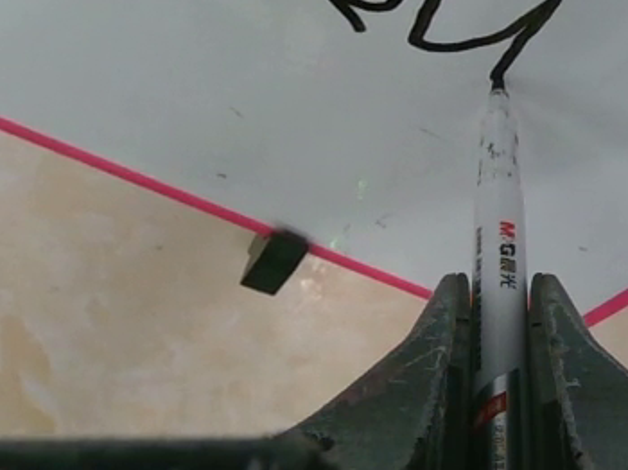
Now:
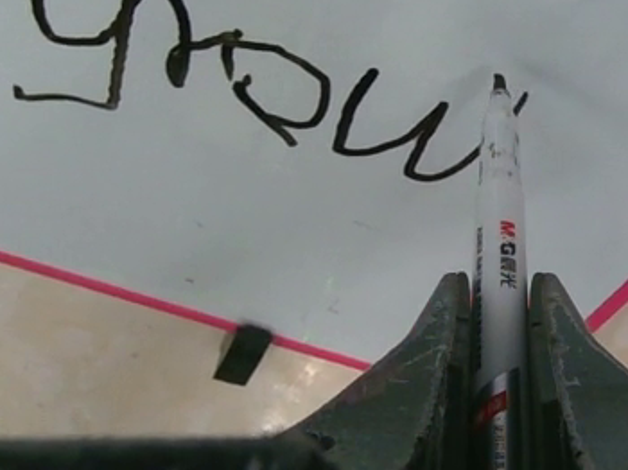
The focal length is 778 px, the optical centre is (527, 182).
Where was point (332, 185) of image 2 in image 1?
[400, 83]
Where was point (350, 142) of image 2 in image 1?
[431, 34]
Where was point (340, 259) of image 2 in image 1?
[398, 169]
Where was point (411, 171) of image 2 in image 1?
[499, 77]
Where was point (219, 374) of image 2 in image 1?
[248, 279]
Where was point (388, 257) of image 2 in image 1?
[455, 173]
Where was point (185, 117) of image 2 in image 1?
out of view
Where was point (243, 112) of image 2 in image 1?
out of view
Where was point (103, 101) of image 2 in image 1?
out of view
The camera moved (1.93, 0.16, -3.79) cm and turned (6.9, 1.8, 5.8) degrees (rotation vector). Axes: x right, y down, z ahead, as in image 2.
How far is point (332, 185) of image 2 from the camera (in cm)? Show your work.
Same point in image 1: (400, 83)
Lens distortion: small
Corrected for the turn = (400, 83) rotated by (-6.9, -1.8, -5.8) degrees = (371, 191)
Disparity in x = 371 - 332 = 39 px
Pixels from centre = 371 - 527 = -156 px
Depth = (focal length · move right - pixels from centre · move ahead) / disparity = (778 · 1.93 - (-156) · (-3.79)) / 39 = (1501.54 - 591.24) / 39 = 910.3 / 39 = 23.3 cm
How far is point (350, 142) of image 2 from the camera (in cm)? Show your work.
Same point in image 1: (431, 34)
Lens distortion: small
Corrected for the turn = (431, 34) rotated by (-6.9, -1.8, -5.8) degrees = (398, 140)
Disparity in x = 398 - 350 = 48 px
Pixels from centre = 398 - 527 = -129 px
Depth = (focal length · move right - pixels from centre · move ahead) / disparity = (778 · 1.93 - (-129) · (-3.79)) / 48 = (1501.54 - 488.91) / 48 = 1012.63 / 48 = 21.1 cm
